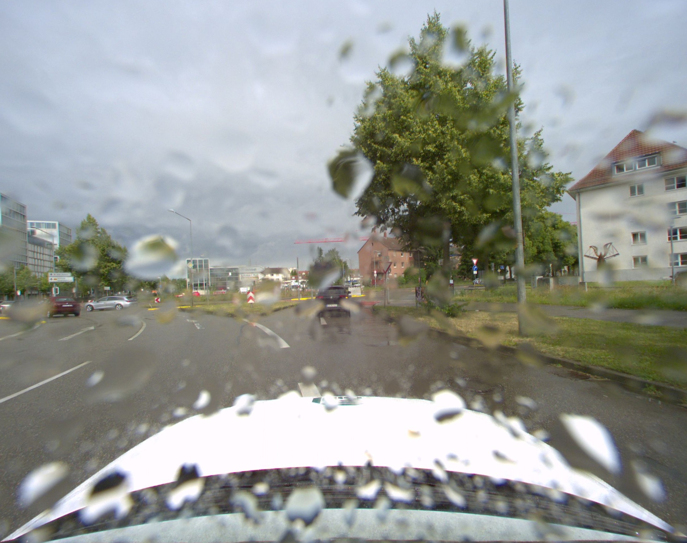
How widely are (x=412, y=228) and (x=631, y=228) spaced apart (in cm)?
3572

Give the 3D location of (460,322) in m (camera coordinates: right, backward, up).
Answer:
(3.94, -10.41, -1.72)

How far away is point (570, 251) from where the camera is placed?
74938 millimetres

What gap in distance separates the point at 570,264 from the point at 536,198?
81.5m

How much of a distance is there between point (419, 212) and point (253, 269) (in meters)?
12.4

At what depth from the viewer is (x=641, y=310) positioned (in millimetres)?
11433

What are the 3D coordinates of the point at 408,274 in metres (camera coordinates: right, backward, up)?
(15.47, -73.65, -0.93)

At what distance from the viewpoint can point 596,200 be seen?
38.1 m

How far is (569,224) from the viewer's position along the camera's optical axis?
2915 inches

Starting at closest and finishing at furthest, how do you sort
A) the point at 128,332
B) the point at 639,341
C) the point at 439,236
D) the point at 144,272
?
the point at 639,341
the point at 128,332
the point at 439,236
the point at 144,272

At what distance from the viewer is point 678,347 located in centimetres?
571

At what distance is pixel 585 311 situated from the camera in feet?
38.7

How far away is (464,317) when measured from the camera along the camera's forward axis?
11.8 m

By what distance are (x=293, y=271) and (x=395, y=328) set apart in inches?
481

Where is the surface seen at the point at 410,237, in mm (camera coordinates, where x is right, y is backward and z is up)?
(3409, -15742, 1718)

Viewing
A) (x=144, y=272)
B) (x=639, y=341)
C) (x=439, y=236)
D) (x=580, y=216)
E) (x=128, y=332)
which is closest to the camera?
(x=639, y=341)

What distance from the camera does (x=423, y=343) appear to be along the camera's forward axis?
7486 millimetres

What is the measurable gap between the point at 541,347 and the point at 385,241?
236 ft

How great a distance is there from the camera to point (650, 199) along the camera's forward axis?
3502 cm

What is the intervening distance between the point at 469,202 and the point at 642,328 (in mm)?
5262

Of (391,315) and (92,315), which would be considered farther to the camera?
(92,315)

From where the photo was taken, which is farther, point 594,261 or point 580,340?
point 594,261
